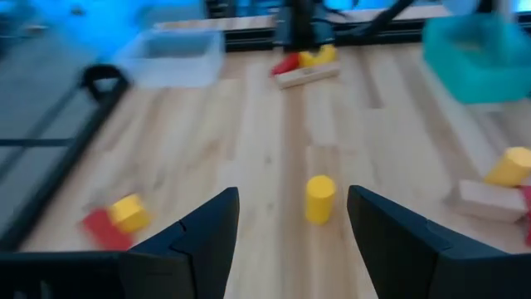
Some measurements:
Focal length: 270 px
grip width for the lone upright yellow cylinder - 3 centimetres
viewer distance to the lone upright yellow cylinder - 28 centimetres
